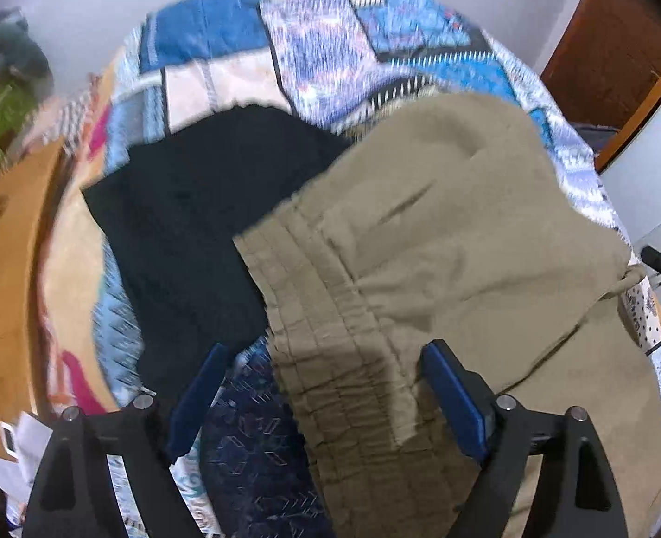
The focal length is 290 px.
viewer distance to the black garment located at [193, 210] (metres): 0.236
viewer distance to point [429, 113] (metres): 0.187
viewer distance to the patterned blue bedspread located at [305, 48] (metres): 0.342
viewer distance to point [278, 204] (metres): 0.243
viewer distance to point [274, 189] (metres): 0.249
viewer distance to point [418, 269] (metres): 0.140
